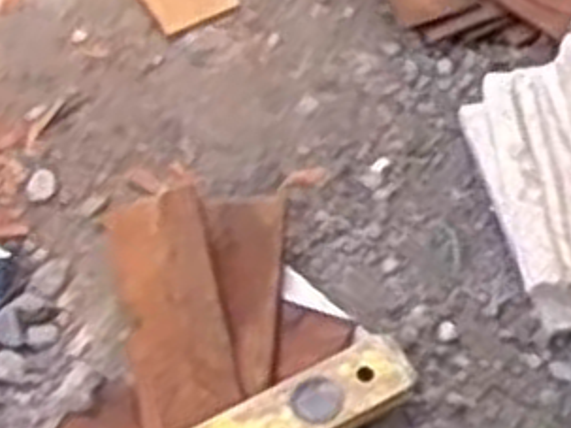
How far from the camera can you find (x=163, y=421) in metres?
1.055

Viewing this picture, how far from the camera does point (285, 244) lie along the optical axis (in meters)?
1.140

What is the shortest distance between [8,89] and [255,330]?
1.249 feet

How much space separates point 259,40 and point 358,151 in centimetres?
16.1

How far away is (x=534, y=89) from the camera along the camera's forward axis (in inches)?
44.24

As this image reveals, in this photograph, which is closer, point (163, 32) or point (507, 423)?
point (507, 423)

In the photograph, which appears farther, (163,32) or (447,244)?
(163,32)

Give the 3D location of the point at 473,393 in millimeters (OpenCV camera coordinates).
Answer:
(143, 135, 1067)

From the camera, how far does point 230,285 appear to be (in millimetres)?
1099

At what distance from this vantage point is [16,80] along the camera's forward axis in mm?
1304

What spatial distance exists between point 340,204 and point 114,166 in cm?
21.1

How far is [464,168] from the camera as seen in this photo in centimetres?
117.4

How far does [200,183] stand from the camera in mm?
1204

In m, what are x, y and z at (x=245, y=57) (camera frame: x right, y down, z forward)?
(-0.037, -0.145, 1.279)

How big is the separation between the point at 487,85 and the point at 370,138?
11.3 centimetres

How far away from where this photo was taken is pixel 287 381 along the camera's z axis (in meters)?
1.024

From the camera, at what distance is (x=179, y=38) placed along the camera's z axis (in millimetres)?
1302

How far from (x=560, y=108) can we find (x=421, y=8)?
0.702 ft

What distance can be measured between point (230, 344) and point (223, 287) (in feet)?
0.155

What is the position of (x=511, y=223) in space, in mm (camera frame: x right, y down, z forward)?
(178, 7, 1104)
